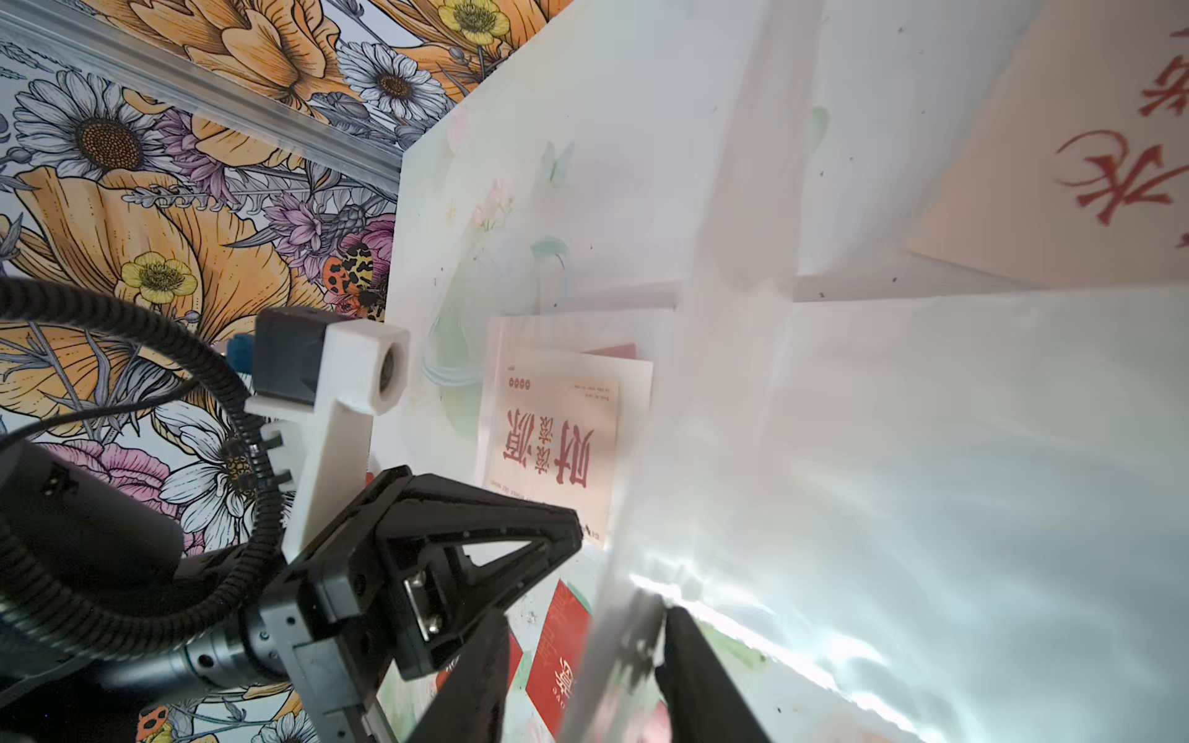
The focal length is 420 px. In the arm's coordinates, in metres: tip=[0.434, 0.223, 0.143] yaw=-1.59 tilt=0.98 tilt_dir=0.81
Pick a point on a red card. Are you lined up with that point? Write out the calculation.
Red card: at (567, 620)
Where the gripper would land if lowered straight down: (808, 542)
Error right in the image ≈ -0.161 m
Error up in the image ≈ -0.073 m
Image right, in the arm's axes = (cos(yaw), sin(yaw)) = (cos(-1.59), sin(-1.59)) = (-0.019, -1.000)
Image up, in the arm's axes = (-sin(yaw), cos(yaw)) = (1.000, -0.019)
Move = error right * image right + error up * image up = -0.161 * (-0.019, -1.000) + (-0.073) * (1.000, -0.019) = (-0.070, 0.162) m
Target = tip + move = (0.434, 0.223) + (-0.070, 0.162) = (0.364, 0.385) m
Distance to move = sqrt((-0.070)^2 + 0.162^2) = 0.176 m
Lined up (within 0.02 m)? 0.176 >= 0.02, so no
